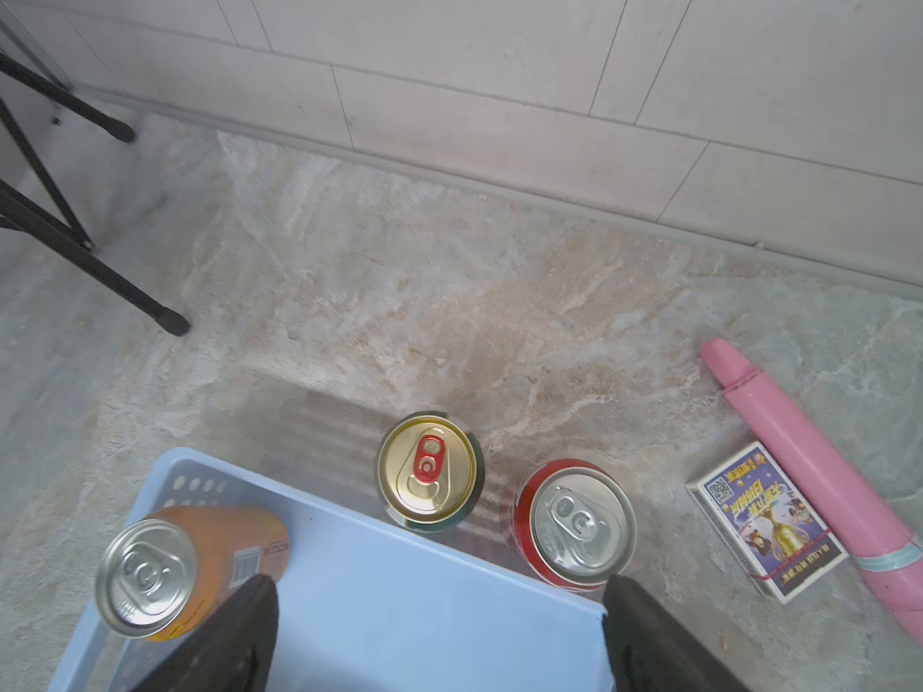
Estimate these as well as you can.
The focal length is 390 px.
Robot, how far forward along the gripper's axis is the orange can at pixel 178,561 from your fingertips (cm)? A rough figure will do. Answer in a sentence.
Looking down the gripper's axis, the fingertips are behind the orange can at pixel 178,561 by 8 centimeters.
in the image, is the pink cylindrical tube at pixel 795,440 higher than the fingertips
Yes.
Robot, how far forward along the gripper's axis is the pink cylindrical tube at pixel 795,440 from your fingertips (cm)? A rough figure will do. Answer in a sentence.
Looking down the gripper's axis, the fingertips are behind the pink cylindrical tube at pixel 795,440 by 18 centimeters.
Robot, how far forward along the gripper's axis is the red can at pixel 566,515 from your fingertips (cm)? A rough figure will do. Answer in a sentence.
Looking down the gripper's axis, the fingertips are behind the red can at pixel 566,515 by 9 centimeters.
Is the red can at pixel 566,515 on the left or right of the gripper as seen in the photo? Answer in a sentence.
For alignment with the red can at pixel 566,515, the direction of travel is right.
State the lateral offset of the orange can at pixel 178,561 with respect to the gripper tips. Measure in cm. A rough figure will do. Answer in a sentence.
For the fingers to line up with the orange can at pixel 178,561, the hand should shift 14 centimeters left.
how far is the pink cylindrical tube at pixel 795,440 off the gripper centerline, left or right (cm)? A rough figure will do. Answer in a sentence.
The lateral shift required before the jaws line up with the pink cylindrical tube at pixel 795,440 is 26 centimeters right.
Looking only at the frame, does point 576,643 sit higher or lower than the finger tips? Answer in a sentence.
Point 576,643 is lower in the frame.
